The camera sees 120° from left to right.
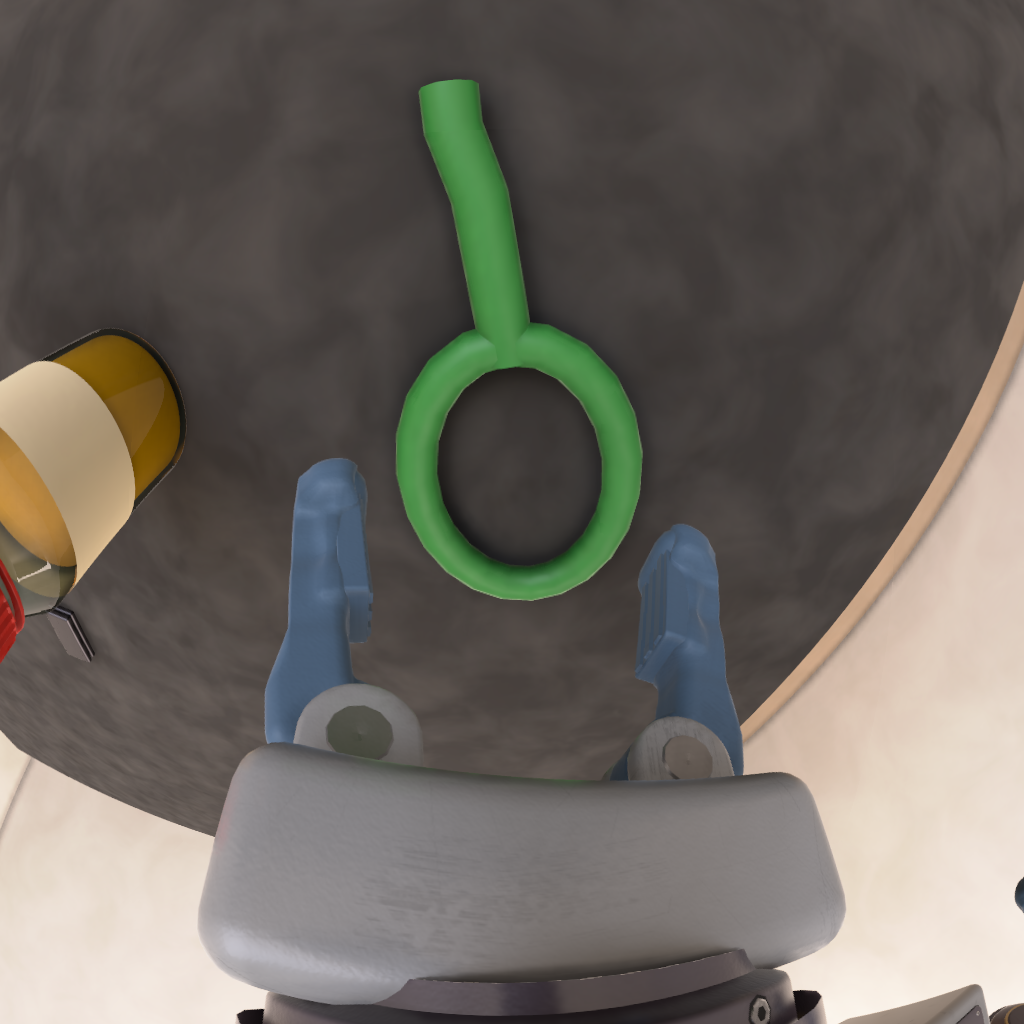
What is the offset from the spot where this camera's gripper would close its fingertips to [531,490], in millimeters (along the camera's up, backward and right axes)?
(12, -78, 8)

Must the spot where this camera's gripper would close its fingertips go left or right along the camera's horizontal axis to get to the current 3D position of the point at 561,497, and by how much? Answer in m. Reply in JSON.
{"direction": "right", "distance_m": 0.021}

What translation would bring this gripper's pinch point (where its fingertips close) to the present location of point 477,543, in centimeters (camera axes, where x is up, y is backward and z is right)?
(-1.0, -9.3, -1.5)

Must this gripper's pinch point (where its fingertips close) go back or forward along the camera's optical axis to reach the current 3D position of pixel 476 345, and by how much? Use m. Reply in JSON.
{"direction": "forward", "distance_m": 0.027}

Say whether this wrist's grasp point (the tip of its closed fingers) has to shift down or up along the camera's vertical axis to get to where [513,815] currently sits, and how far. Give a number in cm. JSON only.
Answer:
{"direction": "down", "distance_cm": 2.6}

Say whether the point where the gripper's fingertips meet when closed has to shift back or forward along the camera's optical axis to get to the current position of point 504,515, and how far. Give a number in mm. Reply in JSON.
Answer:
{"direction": "forward", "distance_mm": 85}

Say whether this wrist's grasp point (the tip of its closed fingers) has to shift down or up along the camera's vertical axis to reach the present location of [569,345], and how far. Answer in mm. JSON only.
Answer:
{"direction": "up", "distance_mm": 58}

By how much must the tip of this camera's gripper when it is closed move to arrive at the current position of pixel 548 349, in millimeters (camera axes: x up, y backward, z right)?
(56, -27, 12)

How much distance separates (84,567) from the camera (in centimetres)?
11.9

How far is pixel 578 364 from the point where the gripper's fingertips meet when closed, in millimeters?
63

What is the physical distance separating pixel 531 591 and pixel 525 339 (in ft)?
0.362

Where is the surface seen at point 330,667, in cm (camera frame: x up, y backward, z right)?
(-2.4, -6.9, -2.8)

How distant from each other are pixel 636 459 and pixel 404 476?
0.086 meters

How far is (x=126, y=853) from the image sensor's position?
113.3 cm

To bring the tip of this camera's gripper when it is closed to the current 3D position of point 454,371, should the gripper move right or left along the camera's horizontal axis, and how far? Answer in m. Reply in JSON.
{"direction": "left", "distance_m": 0.019}

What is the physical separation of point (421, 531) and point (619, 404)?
91 millimetres

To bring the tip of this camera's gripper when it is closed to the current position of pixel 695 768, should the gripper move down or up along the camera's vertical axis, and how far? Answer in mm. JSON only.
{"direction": "down", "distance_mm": 37}

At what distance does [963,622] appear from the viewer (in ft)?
3.203

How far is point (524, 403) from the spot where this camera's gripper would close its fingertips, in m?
0.071

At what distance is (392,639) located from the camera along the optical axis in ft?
0.832
